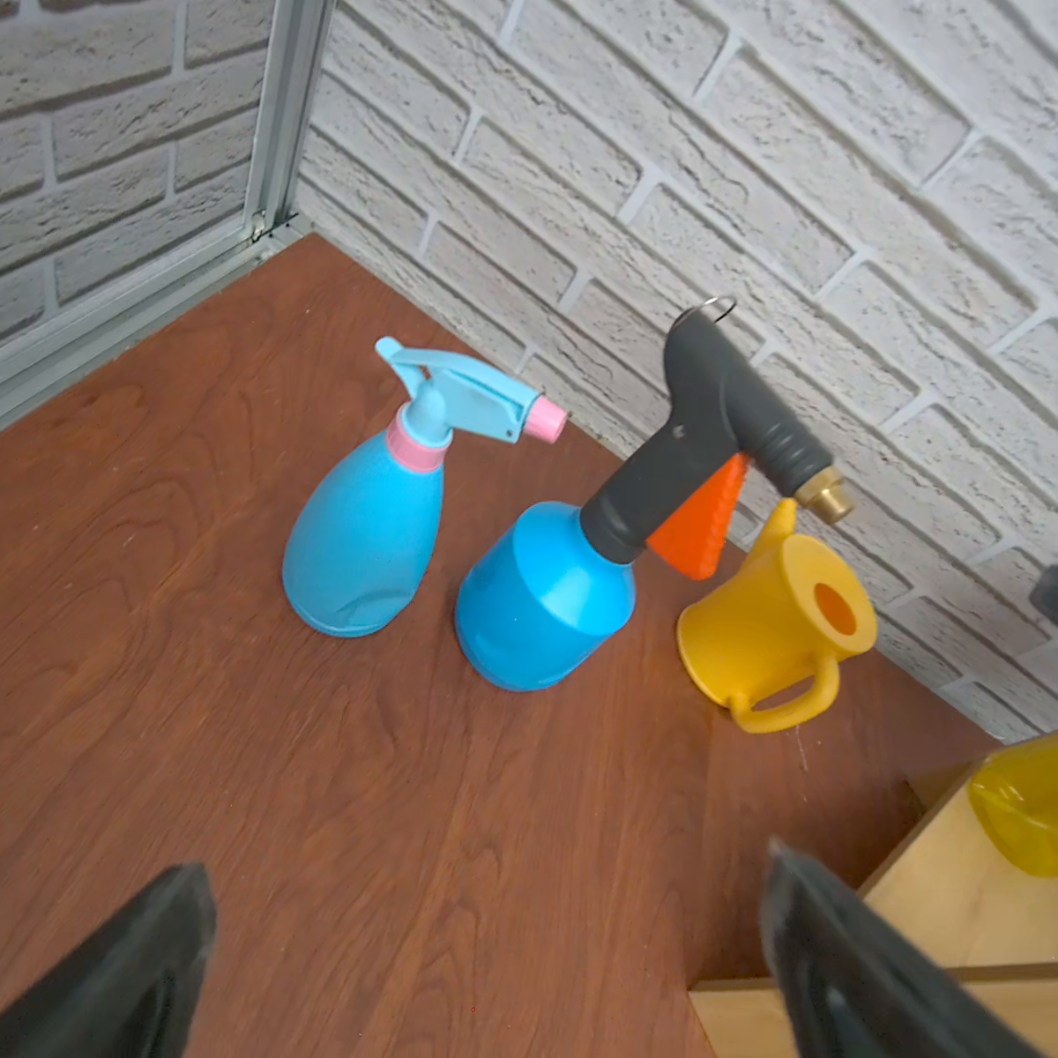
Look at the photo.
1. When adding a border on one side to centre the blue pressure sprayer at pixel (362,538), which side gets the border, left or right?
left
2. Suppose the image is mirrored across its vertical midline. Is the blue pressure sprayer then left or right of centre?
right
